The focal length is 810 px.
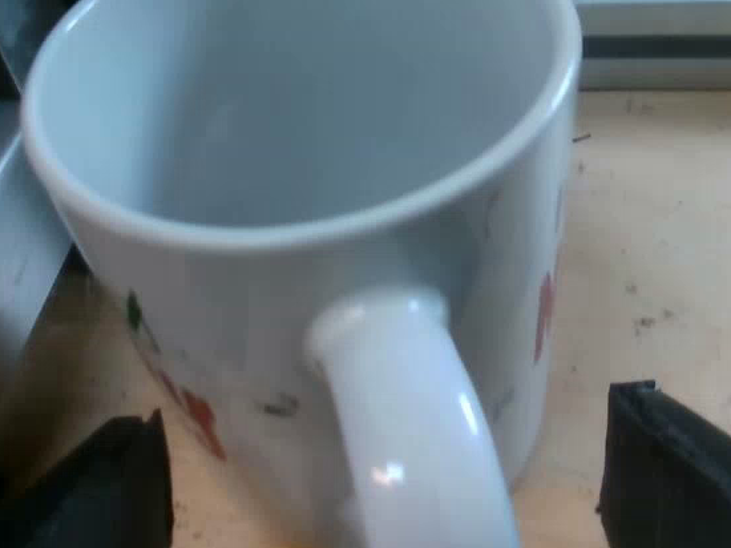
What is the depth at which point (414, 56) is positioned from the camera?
0.158 m

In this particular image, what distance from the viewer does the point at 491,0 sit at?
13.7 cm

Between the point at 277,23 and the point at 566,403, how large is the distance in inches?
4.11

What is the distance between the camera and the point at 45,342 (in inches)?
8.39

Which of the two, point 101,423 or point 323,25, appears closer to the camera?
point 323,25

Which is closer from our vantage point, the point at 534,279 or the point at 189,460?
the point at 534,279

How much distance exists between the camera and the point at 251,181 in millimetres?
174

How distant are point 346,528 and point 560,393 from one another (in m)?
0.063

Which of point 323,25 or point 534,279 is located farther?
point 323,25

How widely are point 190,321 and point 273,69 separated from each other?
0.071m

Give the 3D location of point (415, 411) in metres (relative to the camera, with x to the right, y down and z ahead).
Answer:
(0.006, 0.016, 0.094)

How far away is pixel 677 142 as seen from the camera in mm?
238

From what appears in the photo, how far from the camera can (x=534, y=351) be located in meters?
0.144

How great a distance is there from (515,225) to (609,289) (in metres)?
0.104

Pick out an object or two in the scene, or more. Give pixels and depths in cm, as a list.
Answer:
- mug handle (408, 411): 9.4 cm

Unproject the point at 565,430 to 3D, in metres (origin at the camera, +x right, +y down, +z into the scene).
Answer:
(0.045, 0.035, 0.182)

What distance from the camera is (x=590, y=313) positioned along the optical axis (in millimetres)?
202

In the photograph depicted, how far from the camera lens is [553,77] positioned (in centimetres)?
11.2
